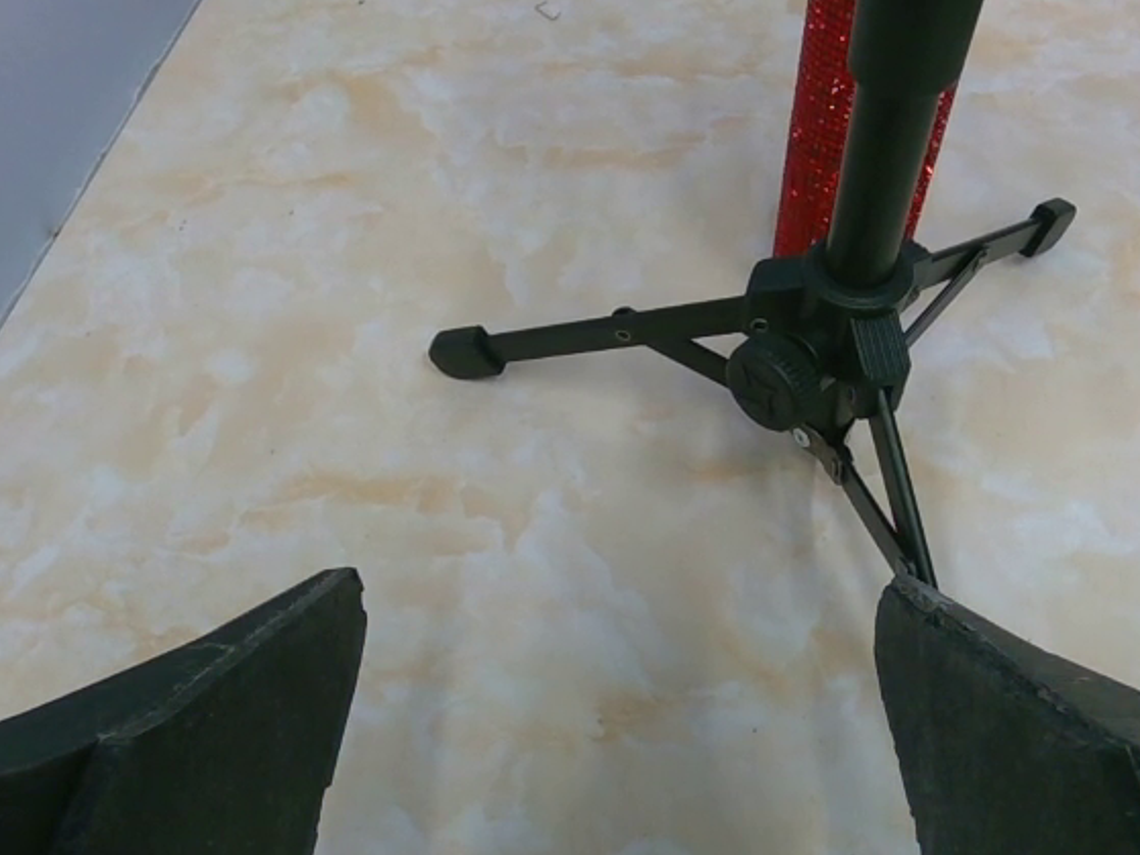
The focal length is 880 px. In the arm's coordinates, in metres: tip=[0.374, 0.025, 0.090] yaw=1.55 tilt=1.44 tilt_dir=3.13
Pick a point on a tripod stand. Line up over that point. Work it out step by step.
Tripod stand: pixel (814, 372)
Spot straight below the gripper: (634, 730)
Offset right in the image ≈ 0.043 m
Offset up in the image ≈ 0.056 m
Image right, in the arm's axes = (cos(yaw), sin(yaw)) = (cos(1.55), sin(1.55)) = (0.021, 1.000)
Image up, in the arm's axes = (-sin(yaw), cos(yaw)) = (-1.000, 0.021)
Move = offset right × image right + offset up × image up = 0.043 × (0.021, 1.000) + 0.056 × (-1.000, 0.021) = (-0.055, 0.044) m
New position = tip + move = (0.374, 0.025) + (-0.055, 0.044) = (0.319, 0.069) m
Length of the move = √((-0.055)² + 0.044²) = 0.070 m
Lined up to begin with (within 0.02 m)? 0.070 ≥ 0.02, so no
